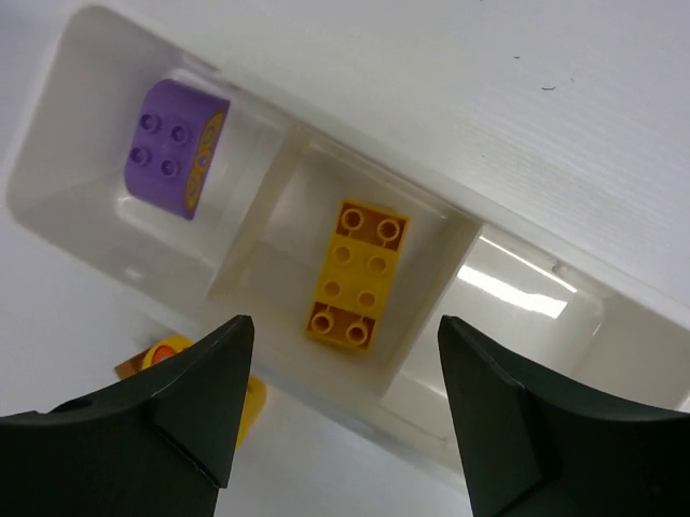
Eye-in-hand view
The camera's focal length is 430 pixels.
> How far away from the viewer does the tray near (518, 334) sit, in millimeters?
206 millimeters
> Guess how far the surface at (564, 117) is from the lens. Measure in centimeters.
19.5 centimeters
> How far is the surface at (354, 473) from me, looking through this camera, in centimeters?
22.9 centimeters
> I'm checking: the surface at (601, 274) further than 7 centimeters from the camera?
Yes
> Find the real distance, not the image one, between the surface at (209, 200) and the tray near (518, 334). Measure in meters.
0.168 meters
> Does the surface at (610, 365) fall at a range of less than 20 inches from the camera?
Yes
